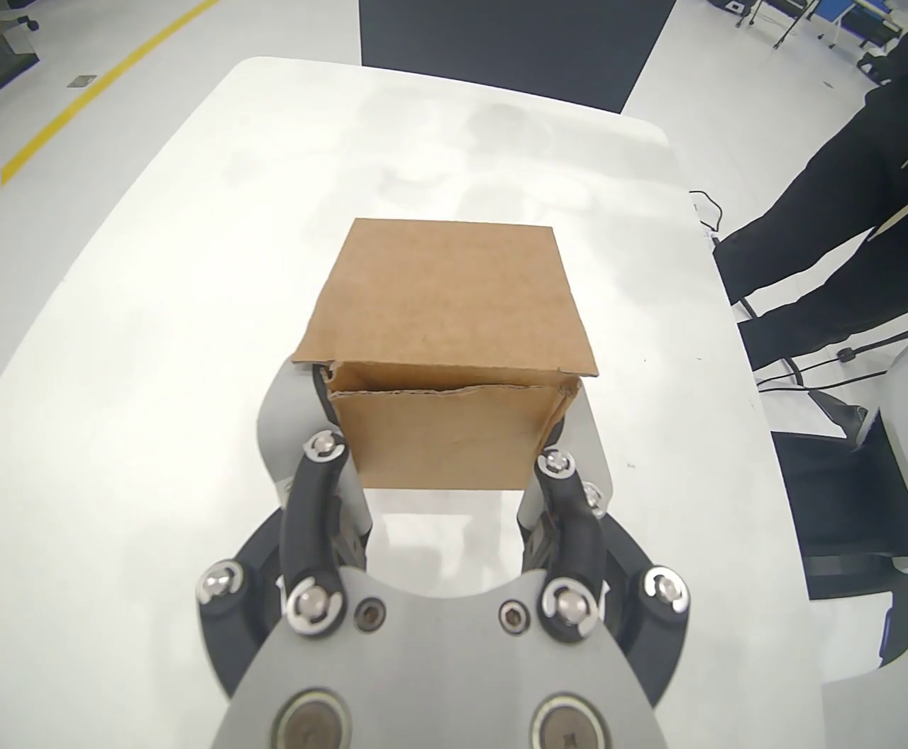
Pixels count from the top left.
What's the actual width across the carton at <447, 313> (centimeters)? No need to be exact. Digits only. 8
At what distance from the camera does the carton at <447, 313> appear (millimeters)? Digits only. 103
